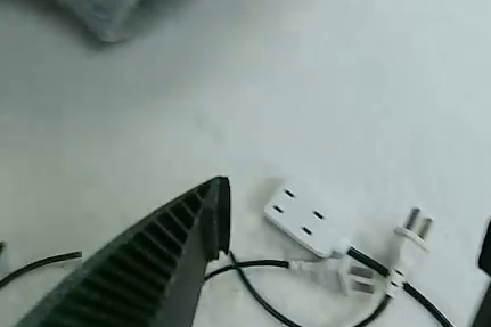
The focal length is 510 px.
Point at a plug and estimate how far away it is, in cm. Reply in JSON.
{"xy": [409, 250], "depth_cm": 31.3}
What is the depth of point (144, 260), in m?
0.100
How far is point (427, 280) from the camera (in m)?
0.310
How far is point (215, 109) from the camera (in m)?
0.358
